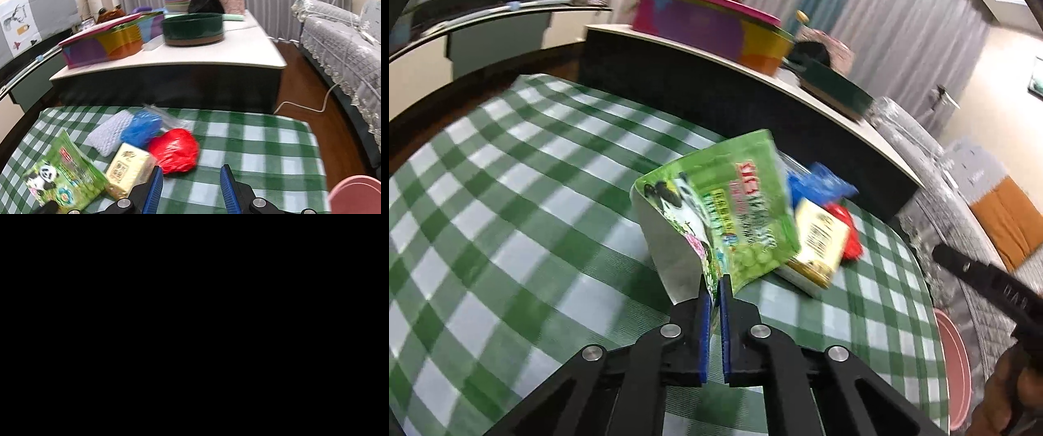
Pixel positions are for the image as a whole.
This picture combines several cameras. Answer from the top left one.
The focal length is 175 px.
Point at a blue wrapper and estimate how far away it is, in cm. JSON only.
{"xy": [141, 127], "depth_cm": 23.4}
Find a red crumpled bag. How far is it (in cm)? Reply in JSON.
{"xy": [176, 150], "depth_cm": 23.5}
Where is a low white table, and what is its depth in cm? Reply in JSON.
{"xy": [191, 55], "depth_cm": 28.9}
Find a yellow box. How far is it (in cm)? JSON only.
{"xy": [129, 166], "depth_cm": 20.5}
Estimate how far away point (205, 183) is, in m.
0.219
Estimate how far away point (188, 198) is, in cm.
20.6
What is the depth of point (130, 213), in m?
0.073
